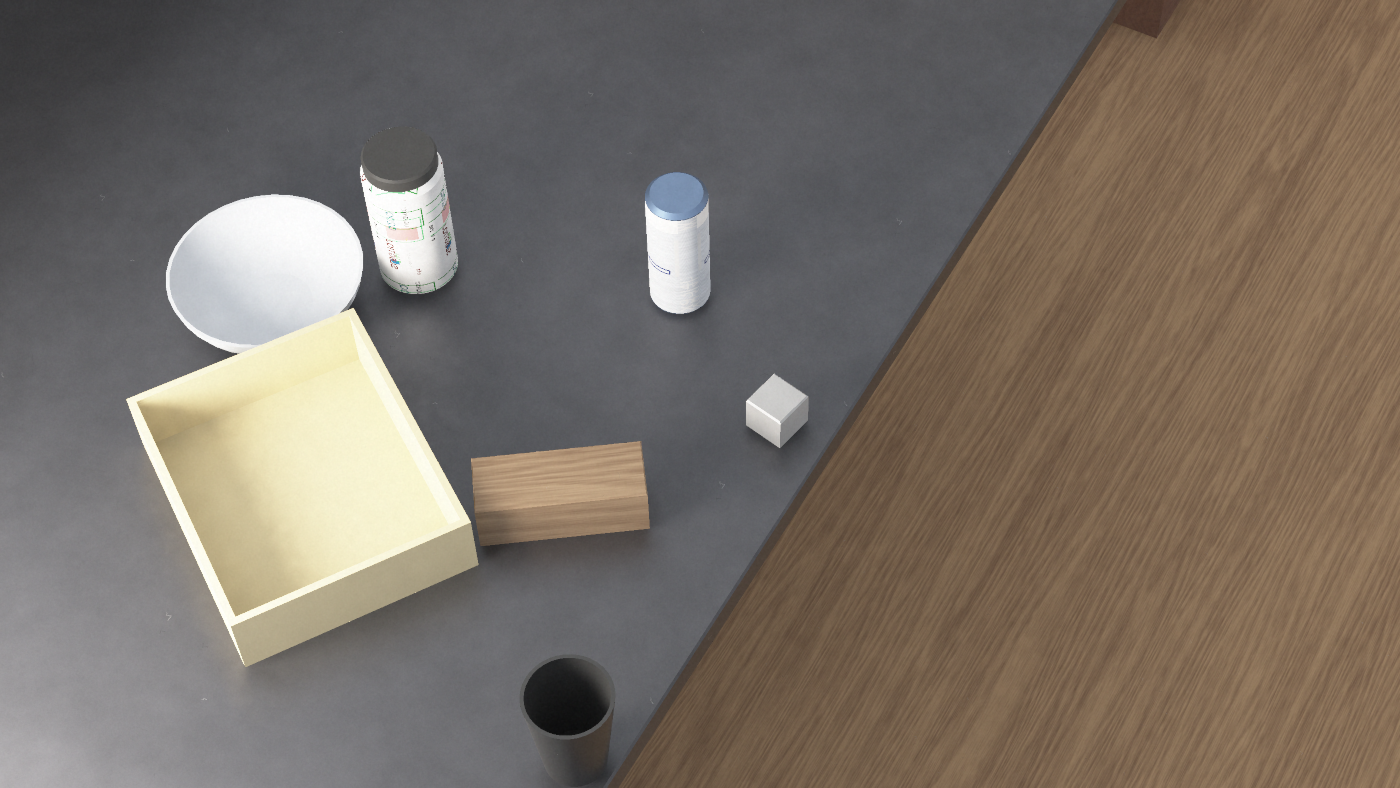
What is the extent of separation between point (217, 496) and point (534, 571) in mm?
275

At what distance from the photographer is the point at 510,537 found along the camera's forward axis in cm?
185.4

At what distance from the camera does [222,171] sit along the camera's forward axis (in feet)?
6.905

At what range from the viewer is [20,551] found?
1866mm

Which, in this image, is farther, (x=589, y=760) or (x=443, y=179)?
(x=443, y=179)

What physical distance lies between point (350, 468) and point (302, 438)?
0.174 feet

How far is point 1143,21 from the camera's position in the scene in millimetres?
3008

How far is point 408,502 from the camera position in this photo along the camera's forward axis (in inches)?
74.15

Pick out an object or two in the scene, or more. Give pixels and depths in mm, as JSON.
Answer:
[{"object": "block", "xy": [560, 493], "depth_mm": 1828}, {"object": "bin", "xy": [303, 485], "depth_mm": 1895}]

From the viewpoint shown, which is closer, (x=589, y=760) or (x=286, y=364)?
(x=589, y=760)

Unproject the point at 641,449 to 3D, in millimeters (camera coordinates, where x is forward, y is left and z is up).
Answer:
(1852, 47, -45)

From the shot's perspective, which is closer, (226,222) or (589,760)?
(589,760)

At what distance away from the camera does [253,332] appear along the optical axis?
1989 millimetres

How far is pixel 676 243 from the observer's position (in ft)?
6.282

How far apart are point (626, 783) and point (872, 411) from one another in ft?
1.811

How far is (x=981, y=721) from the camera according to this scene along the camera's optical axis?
95.95 inches

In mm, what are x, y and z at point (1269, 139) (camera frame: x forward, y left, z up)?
(2916, -726, 324)

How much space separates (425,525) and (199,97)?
1.784 ft
